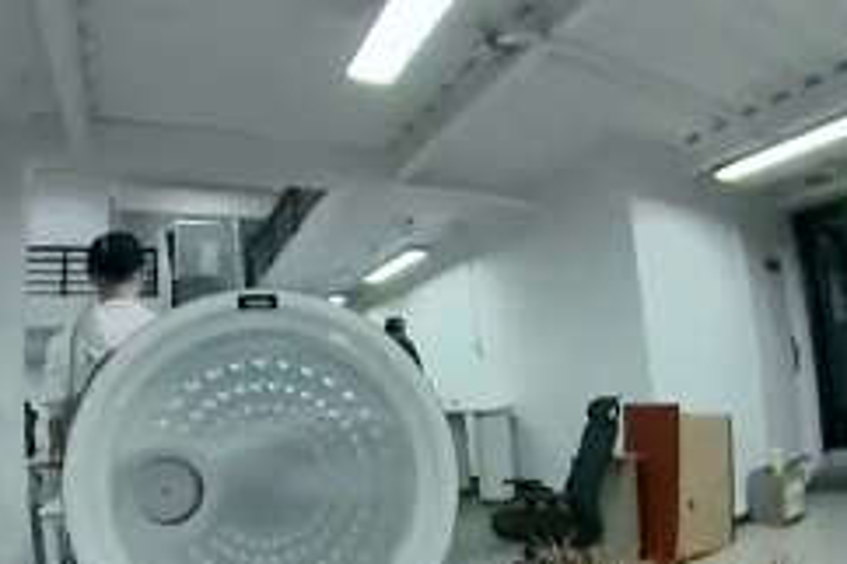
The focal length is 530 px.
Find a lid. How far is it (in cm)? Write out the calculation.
Location: (253, 471)
Edge pixels: (64, 454), (455, 478)
Size in the image = √((455 − 64)² + (478 − 454)²) = 392 px
Real size ≈ 26.8 cm
Distance = focal length × real size ÷ size in the image = 530 × 26.8 ÷ 392 = 36.2 cm
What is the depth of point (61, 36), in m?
1.791
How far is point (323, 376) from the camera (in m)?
0.374
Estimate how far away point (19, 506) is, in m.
2.336
